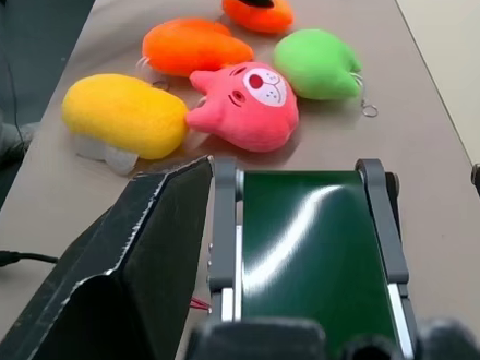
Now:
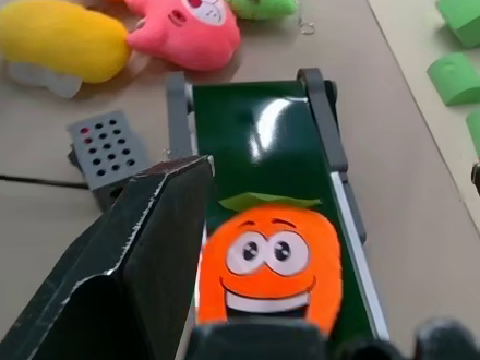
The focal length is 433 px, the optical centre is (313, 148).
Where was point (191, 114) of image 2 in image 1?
[239, 202]
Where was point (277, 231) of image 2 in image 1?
hidden
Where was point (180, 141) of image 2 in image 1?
[224, 233]
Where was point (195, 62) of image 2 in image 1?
[251, 143]
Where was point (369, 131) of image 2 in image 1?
[433, 227]
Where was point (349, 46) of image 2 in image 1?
[414, 131]
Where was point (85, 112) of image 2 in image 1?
hidden
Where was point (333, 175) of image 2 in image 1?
[390, 286]
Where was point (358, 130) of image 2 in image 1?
[420, 225]
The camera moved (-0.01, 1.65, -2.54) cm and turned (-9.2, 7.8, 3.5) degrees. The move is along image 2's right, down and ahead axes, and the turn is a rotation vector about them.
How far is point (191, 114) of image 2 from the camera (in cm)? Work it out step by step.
In image 1: (239, 202)
Lens distortion: small
With the camera's turn undone = (239, 202) rotated by (9.2, -7.8, -3.5) degrees = (179, 139)
Disparity in y = 139 - 114 = 25 px
Pixels from centre = 139 - 148 = -9 px
Depth = (focal length × move down - pixels from centre × move ahead) / disparity = (433 × 1.65 - (-9) × (-2.54)) / 25 = (714.45 - 22.86) / 25 = 691.59 / 25 = 27.7 cm
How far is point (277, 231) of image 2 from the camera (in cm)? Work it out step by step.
In image 1: hidden, so can't triangulate
Depth by eye ≈ 20.1 cm
